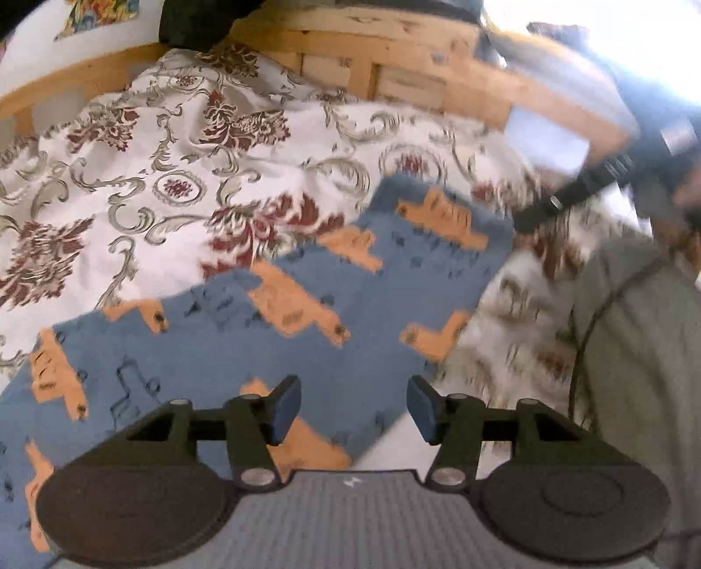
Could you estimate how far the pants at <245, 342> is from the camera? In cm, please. That's 22.2 cm.
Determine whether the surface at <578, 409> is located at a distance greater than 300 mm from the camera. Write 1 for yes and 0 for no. 0
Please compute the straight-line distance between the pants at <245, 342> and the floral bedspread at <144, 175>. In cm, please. They're about 34.2 cm apart.
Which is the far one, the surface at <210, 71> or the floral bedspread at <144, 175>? I think the surface at <210, 71>.
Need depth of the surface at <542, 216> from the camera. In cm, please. 20.0 cm.
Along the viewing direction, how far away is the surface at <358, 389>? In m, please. The depth is 0.212 m.
